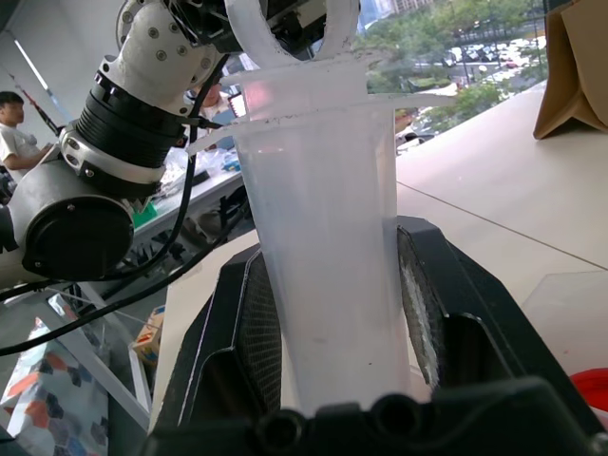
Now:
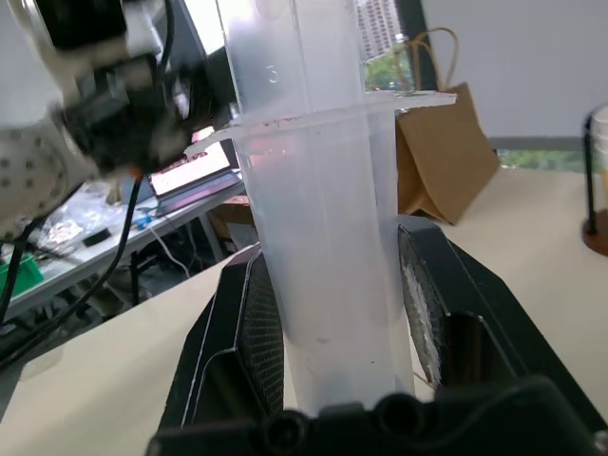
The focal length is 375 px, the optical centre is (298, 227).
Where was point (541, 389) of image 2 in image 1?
on the gripper
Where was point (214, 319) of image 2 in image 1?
on the gripper
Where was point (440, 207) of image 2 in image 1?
[599, 115]
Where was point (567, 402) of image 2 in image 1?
on the gripper
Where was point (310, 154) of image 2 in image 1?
moved
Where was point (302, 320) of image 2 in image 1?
moved
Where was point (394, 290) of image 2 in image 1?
on the gripper
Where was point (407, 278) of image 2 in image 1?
on the gripper
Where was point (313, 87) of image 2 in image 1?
moved
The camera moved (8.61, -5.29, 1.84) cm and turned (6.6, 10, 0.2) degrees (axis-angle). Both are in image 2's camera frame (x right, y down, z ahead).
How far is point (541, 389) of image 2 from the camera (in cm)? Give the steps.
Match in image 1: it moves with the camera, so can't triangulate
Depth by eye: about 5.4 cm
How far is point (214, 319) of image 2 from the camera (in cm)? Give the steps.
Match in image 1: it moves with the camera, so can't triangulate
Depth by eye: about 6.8 cm
